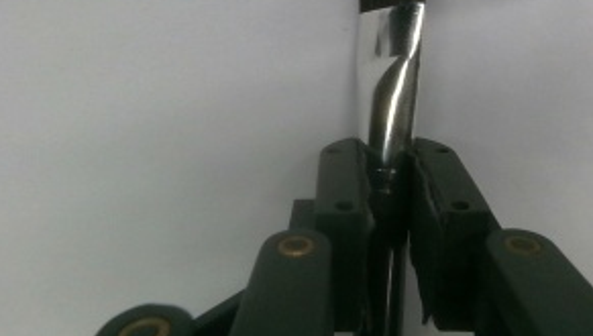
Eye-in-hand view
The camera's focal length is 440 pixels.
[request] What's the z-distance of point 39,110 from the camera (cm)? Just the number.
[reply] 11.4
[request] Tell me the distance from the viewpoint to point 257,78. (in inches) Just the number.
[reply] 4.3
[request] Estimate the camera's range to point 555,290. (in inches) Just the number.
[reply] 2.2
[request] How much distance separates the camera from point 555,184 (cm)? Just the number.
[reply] 11.0
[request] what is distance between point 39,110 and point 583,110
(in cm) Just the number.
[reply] 13.7
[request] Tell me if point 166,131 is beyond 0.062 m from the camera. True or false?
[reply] True.
